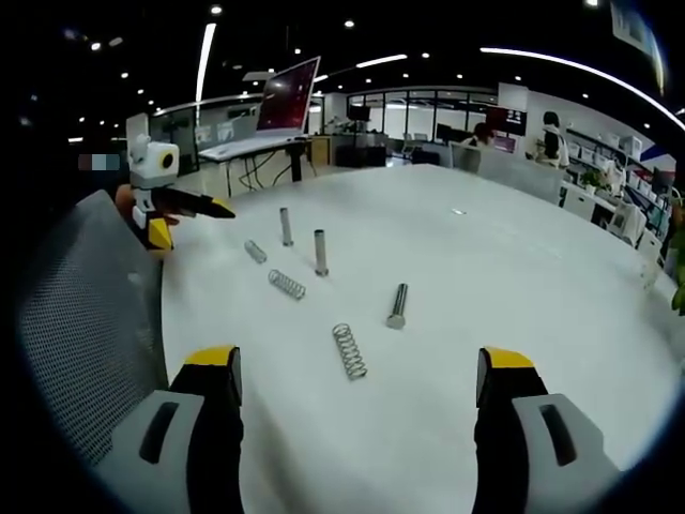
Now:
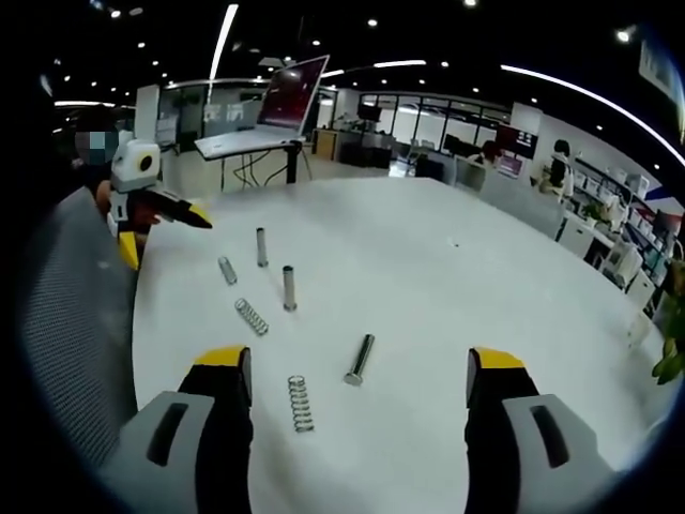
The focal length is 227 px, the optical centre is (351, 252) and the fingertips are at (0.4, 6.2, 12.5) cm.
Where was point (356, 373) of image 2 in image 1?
[398, 314]
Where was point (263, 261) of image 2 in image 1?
[288, 241]
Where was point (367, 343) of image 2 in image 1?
[402, 291]
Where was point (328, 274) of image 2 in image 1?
[351, 245]
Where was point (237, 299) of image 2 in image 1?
[269, 271]
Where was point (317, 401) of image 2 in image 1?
[365, 346]
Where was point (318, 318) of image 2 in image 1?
[350, 278]
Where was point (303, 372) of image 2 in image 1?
[346, 321]
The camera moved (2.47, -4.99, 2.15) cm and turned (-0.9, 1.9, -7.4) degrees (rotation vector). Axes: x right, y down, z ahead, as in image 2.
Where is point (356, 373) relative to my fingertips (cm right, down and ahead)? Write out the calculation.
Same point in image 1: (398, 314)
Lens distortion: too large to triangulate
Depth by eye ~ 19.0 cm
Right of the camera ~ 0.5 cm
Down from the camera ~ 11.2 cm
From the fingertips = (right, down, depth) - fingertips = (0.5, 11.2, 19.0) - (0.4, 6.2, 12.5) = (0.1, 5.0, 6.5) cm
Between the fingers? no
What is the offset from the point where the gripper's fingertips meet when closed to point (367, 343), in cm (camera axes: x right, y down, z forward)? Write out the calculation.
Same point in image 1: (402, 291)
Lens distortion: too large to triangulate
Depth by eye ~ 22.2 cm
Right of the camera ~ 1.7 cm
Down from the camera ~ 9.5 cm
From the fingertips = (right, down, depth) - fingertips = (1.7, 9.5, 22.2) - (0.4, 6.2, 12.5) = (1.3, 3.3, 9.7) cm
Between the fingers? no
